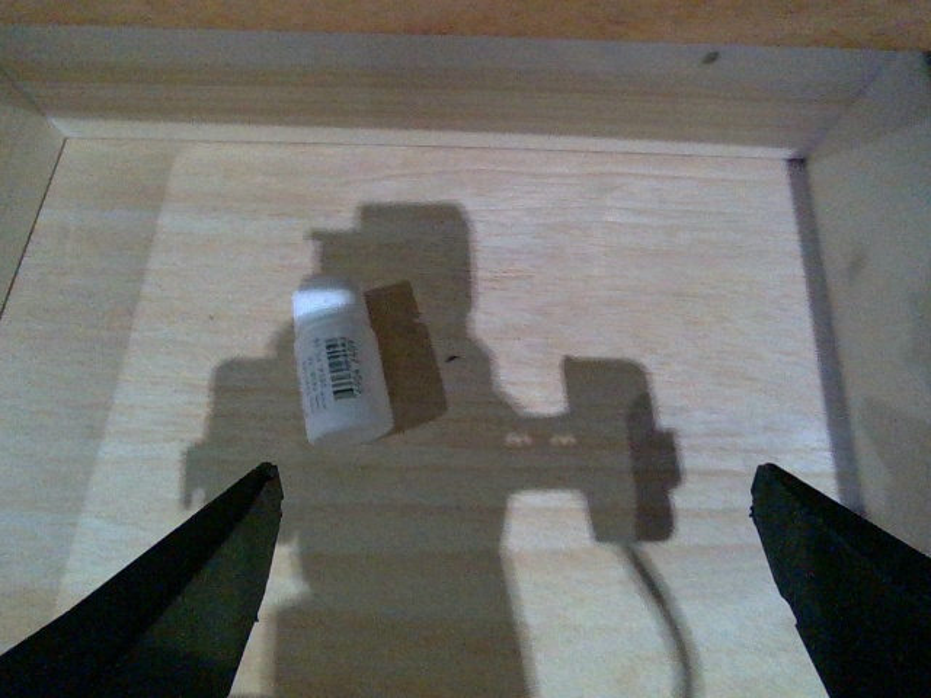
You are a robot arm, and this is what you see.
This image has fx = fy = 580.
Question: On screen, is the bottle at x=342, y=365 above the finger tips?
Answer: Yes.

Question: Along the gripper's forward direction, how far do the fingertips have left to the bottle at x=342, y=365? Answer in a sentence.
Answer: I'd say 9.3 centimetres.

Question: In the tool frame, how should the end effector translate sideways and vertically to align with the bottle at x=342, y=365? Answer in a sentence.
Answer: Go 5.0 centimetres left and 3.2 centimetres down.

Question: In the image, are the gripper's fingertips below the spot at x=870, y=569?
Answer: No.

